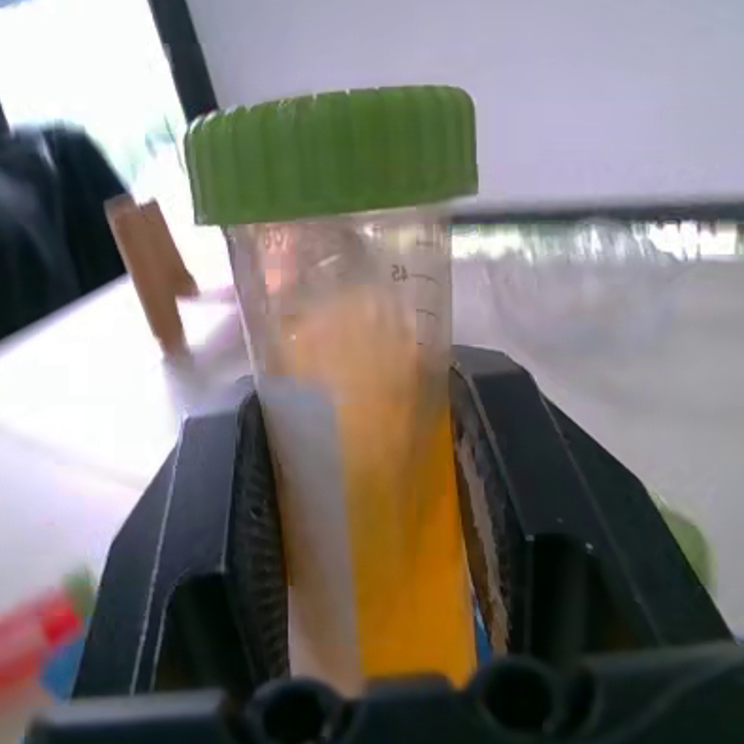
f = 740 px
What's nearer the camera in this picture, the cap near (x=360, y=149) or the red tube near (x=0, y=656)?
Looks like the cap.

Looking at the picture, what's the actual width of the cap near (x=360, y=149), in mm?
About 12 mm across.

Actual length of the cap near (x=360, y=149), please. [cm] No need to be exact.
Approximately 3 cm.

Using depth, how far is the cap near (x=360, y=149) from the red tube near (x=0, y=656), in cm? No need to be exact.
Looks like 33 cm.

